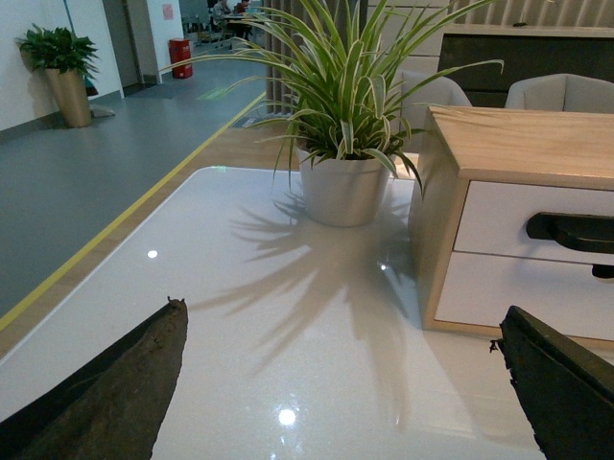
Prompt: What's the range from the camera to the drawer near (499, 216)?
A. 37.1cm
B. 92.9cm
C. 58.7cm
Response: A

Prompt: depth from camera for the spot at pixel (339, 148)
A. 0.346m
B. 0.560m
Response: B

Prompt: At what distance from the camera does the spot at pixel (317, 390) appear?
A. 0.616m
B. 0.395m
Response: B

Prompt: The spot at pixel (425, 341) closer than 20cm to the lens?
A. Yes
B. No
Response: B

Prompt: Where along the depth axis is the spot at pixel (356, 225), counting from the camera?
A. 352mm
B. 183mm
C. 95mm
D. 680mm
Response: D

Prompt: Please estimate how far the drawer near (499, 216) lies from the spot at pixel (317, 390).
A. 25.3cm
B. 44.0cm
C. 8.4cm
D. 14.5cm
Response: A

